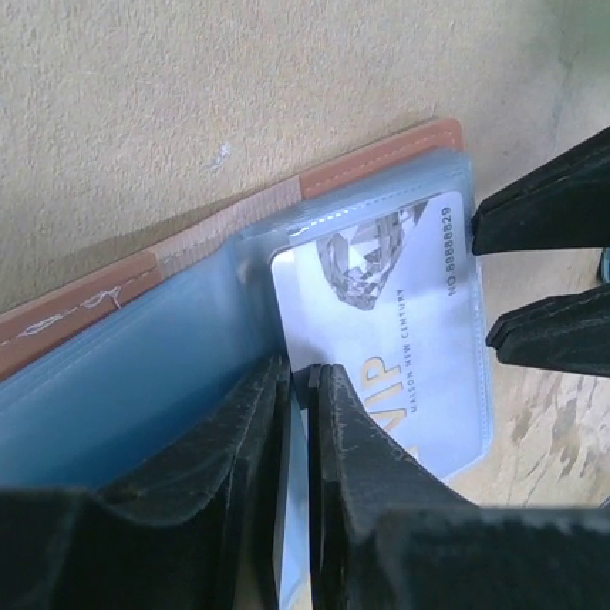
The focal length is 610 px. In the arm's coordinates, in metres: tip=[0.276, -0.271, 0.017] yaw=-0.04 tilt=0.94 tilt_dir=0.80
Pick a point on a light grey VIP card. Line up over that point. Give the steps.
Light grey VIP card: pixel (378, 283)
Where the gripper would land: (271, 362)
Error right in the image ≈ 0.018 m
Error up in the image ≈ 0.021 m
Image right, in the arm's axes = (cos(yaw), sin(yaw)) = (cos(-0.04), sin(-0.04)) = (0.999, -0.040)
Image up, in the arm's axes = (-sin(yaw), cos(yaw)) = (0.040, 0.999)
Move = error right · image right + error up · image up = 0.018 · (0.999, -0.040) + 0.021 · (0.040, 0.999) = (0.019, 0.020) m
New position = tip + move = (0.276, -0.271) + (0.019, 0.020) = (0.295, -0.251) m
Length of the move = √(0.019² + 0.020²) = 0.028 m
Lined up before the move (within 0.02 m)? 0.028 ≥ 0.02, so no
